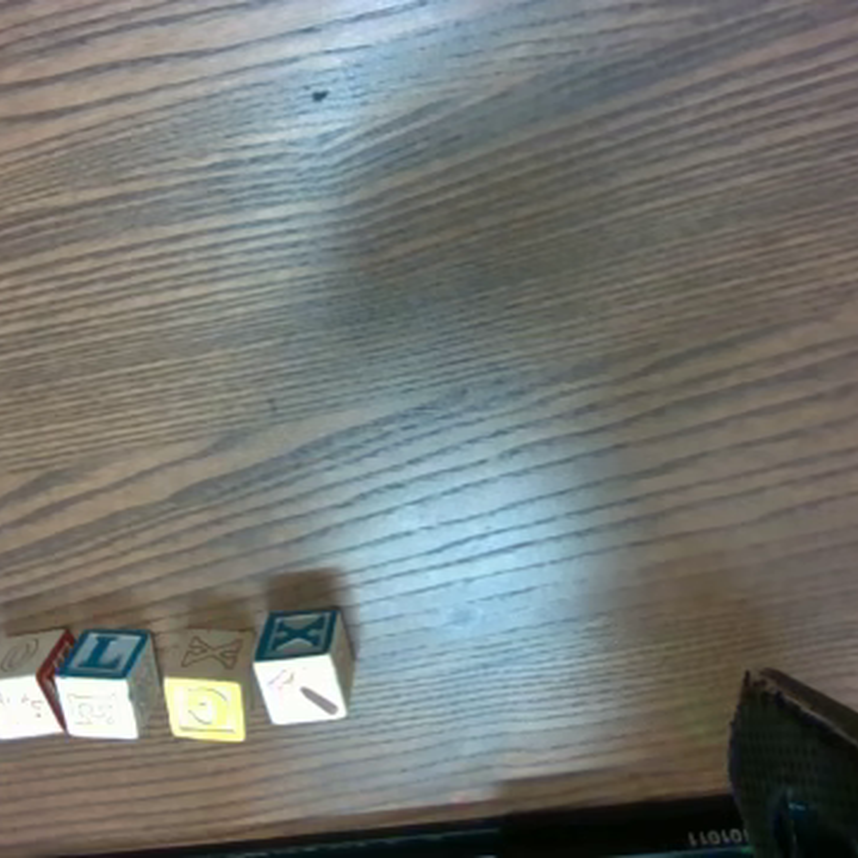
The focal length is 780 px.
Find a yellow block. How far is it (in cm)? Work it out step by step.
Location: (203, 701)
Edge pixels: (168, 709), (244, 709)
Span in the image = 244 − 168 = 76 px
True span ≈ 3.0 cm
Depth = focal length × true span / span in the image = 780 × 3.0 / 76 = 30.8 cm
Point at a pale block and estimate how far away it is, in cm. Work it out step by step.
Location: (17, 692)
Edge pixels: (23, 637), (23, 737)
Span in the image = 737 − 637 = 100 px
True span ≈ 3.9 cm
Depth = focal length × true span / span in the image = 780 × 3.9 / 100 = 30.4 cm
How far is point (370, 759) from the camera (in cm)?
33.7
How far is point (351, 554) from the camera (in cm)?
29.5
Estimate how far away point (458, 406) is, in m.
0.266
